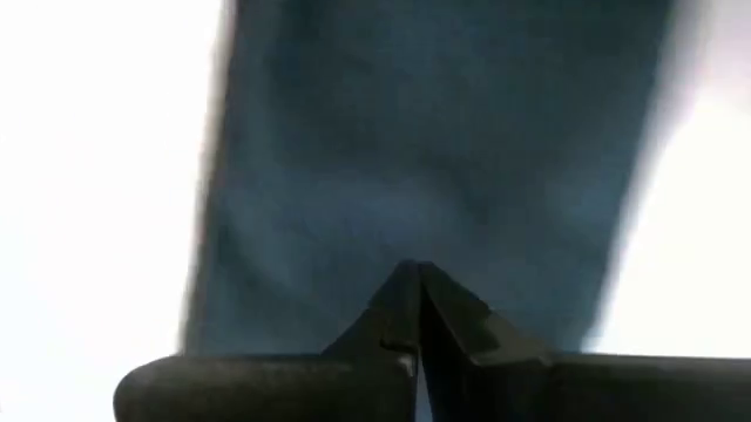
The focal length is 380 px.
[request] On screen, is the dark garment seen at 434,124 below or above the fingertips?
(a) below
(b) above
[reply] (b)
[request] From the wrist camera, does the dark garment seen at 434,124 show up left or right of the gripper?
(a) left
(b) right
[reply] (b)
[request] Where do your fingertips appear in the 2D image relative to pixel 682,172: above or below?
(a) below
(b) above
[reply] (a)
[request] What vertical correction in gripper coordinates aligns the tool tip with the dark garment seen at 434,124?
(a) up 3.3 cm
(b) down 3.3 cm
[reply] (a)
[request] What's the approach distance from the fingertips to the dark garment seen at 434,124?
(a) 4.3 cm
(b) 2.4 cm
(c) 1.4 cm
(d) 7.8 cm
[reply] (d)
